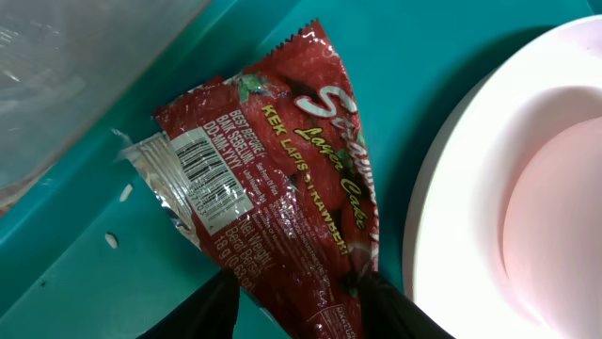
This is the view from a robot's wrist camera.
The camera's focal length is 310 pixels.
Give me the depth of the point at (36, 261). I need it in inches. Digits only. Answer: 3.7
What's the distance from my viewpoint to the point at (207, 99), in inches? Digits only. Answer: 3.3
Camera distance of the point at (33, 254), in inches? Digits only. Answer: 3.7
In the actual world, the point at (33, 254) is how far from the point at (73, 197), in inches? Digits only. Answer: 0.9
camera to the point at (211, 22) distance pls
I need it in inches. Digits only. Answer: 3.6
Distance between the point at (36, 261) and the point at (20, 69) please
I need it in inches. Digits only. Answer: 2.3
